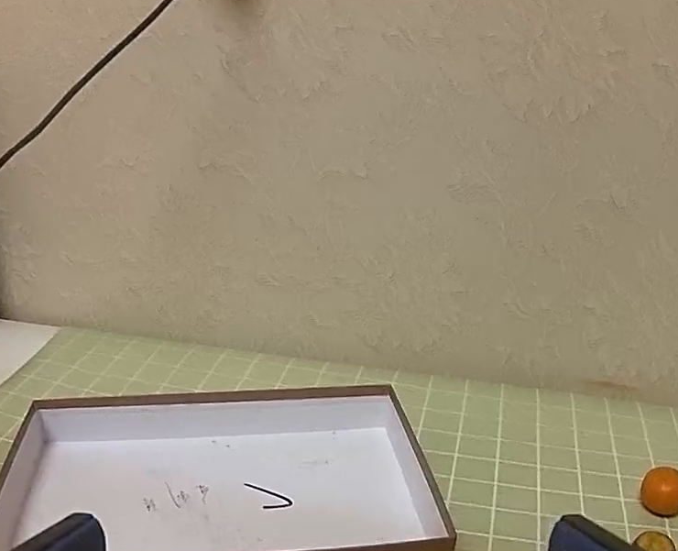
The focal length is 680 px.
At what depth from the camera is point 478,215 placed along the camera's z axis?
2.249 feet

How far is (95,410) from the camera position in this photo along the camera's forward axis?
0.579m

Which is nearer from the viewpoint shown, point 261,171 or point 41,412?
point 41,412

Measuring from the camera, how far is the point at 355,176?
701 millimetres

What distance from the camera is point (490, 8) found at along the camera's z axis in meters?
0.616

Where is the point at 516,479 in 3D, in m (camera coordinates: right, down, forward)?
(0.154, 0.173, 0.559)

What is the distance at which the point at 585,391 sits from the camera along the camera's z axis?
71.5 centimetres

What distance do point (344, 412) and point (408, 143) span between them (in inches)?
10.75

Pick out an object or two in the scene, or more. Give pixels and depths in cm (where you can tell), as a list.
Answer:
- green checked tablecloth [530, 435]: 62.2 cm
- hanging black cable [96, 69]

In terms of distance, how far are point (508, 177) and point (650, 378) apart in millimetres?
272

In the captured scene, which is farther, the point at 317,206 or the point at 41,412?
the point at 317,206

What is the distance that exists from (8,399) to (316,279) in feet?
1.169

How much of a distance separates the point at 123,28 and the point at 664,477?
2.289 ft

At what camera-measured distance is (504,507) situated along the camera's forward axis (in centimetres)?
52.1

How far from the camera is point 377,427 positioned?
2.027 ft

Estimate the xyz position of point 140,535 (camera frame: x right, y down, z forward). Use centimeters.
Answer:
(-15.0, 19.3, 47.1)

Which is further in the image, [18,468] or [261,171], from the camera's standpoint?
[261,171]

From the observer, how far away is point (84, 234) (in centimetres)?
78.9
